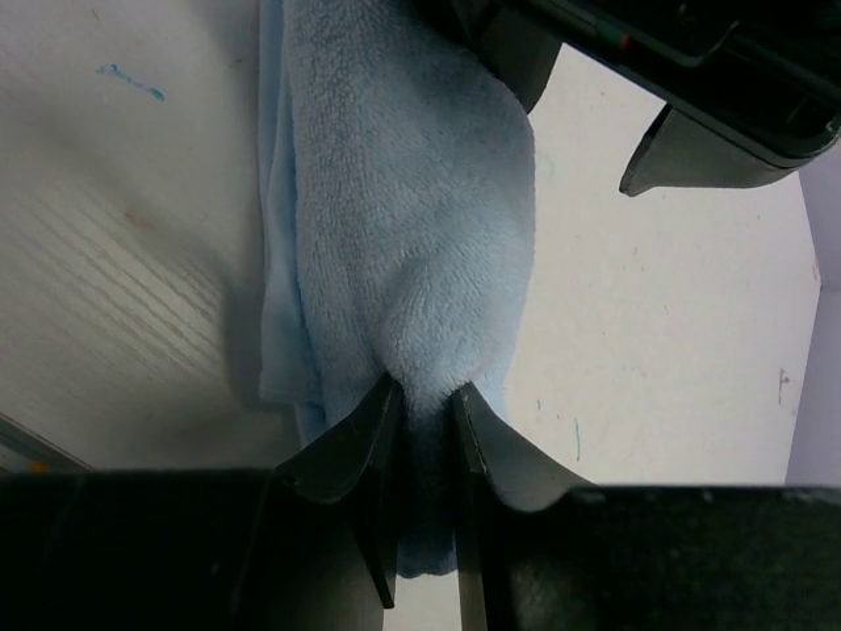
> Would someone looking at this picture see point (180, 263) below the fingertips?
no
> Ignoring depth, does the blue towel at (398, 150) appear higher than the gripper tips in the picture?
yes
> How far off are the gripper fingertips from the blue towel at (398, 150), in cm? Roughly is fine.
7 cm
